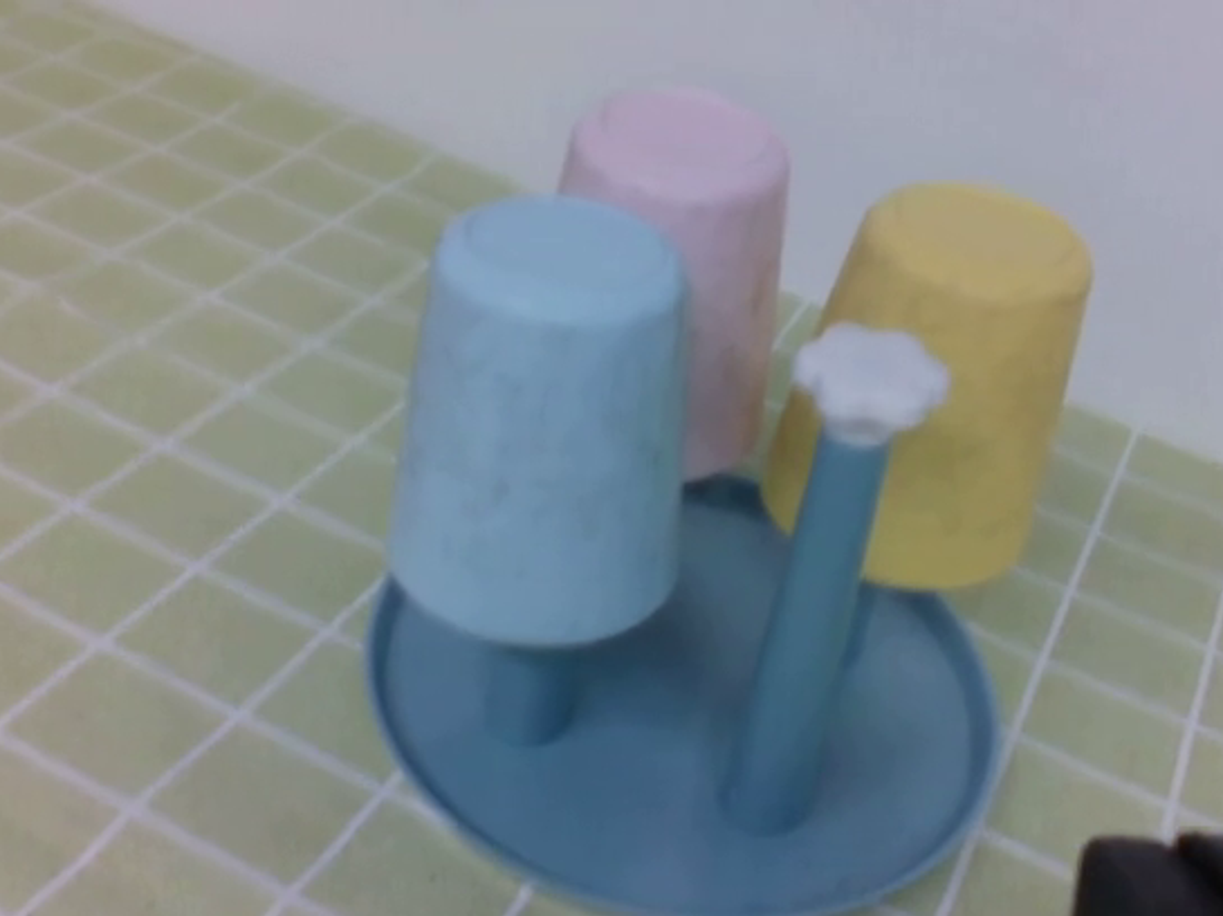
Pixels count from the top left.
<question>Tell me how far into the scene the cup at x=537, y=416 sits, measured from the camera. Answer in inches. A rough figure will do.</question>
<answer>12 inches</answer>
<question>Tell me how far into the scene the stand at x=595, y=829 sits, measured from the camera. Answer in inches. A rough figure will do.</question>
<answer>15 inches</answer>
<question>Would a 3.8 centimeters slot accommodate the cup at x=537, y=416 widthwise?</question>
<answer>no</answer>
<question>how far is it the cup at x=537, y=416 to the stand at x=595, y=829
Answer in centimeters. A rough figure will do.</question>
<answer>13 centimeters</answer>
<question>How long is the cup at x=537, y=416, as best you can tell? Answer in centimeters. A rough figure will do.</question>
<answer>11 centimeters</answer>
